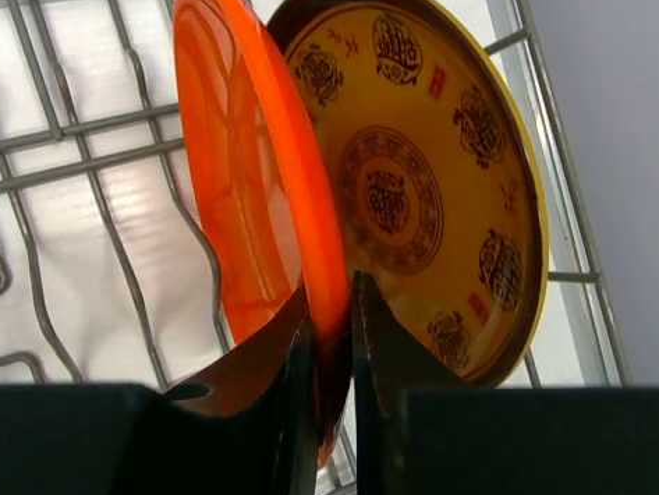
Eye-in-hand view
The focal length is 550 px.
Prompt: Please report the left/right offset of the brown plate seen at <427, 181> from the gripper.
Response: right by 0.028 m

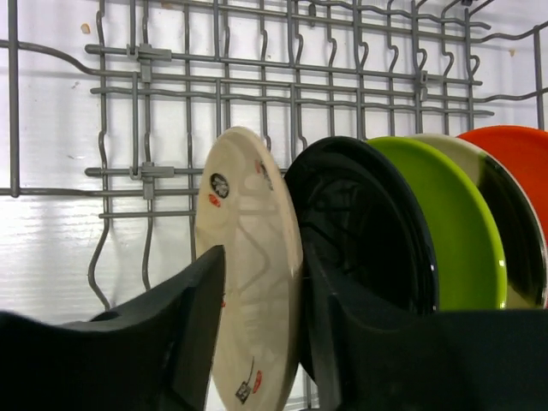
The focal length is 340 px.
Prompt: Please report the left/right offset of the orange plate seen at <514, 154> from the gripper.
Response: right by 0.160 m

